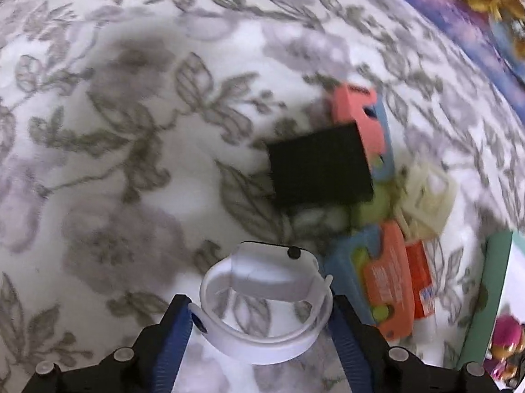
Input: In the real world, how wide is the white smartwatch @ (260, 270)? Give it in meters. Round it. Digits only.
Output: 0.05
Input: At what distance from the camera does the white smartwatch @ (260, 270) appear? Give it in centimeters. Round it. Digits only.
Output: 12
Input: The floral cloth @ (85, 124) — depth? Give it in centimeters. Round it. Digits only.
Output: 15
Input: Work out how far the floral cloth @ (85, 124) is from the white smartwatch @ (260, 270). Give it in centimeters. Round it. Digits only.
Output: 14
